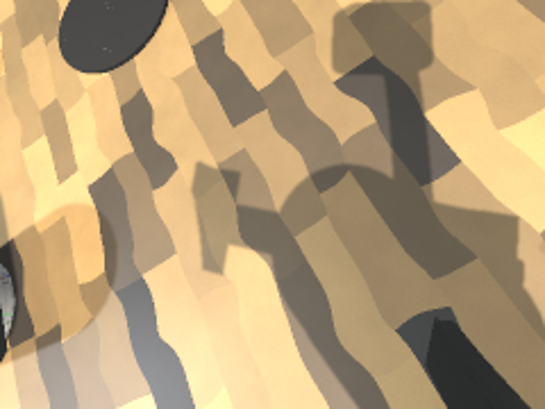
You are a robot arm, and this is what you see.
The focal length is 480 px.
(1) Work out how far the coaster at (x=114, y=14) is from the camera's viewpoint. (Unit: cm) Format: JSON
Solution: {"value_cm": 33.1}
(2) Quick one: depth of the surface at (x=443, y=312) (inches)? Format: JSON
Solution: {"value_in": 8.8}
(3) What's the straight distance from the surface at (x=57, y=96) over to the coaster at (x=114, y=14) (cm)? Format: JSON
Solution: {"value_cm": 7.6}
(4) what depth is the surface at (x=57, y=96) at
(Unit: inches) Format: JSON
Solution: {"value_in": 13.3}
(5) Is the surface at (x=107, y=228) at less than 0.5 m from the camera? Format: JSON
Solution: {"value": true}
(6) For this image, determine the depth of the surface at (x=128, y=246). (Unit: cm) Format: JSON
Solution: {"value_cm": 28.6}
